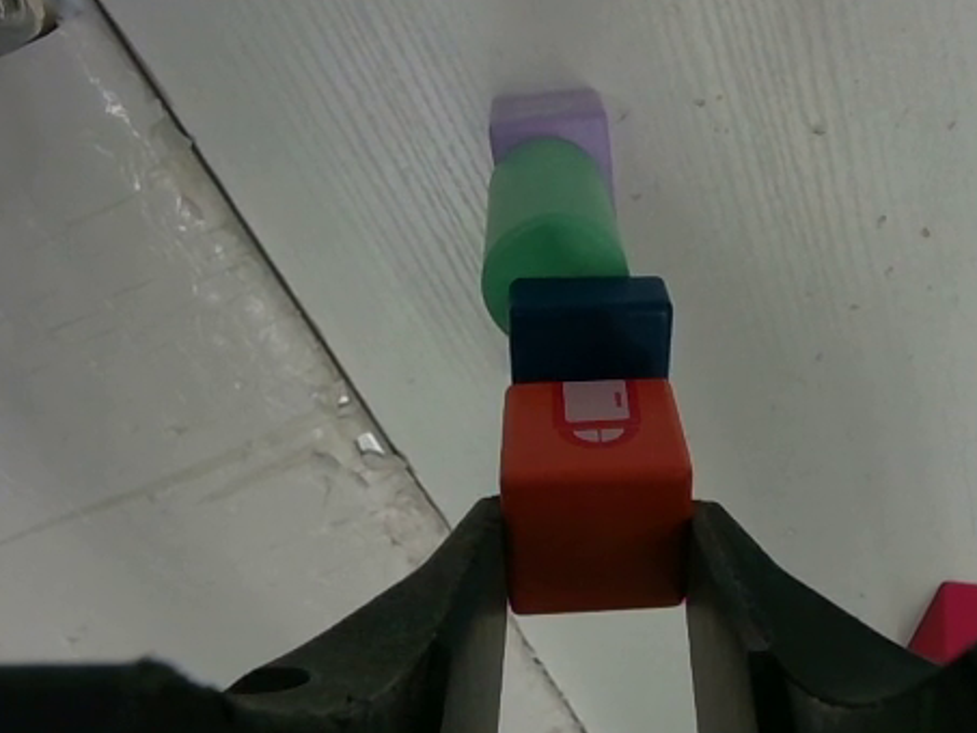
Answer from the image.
Prompt: Towing the pale purple block located at <574, 117> and the red wood block located at <592, 458> away from the lens together, is the pale purple block located at <574, 117> the trailing one?
Response: no

Prompt: Which would a lidar pulse from the camera bounce back from later: the red wood block located at <592, 458> or the pale purple block located at <574, 117>?
Response: the pale purple block

Prompt: If objects in the photo were listed from top to bottom, which of the red wood block located at <592, 458> or the pale purple block located at <574, 117> would come later?
Response: the red wood block

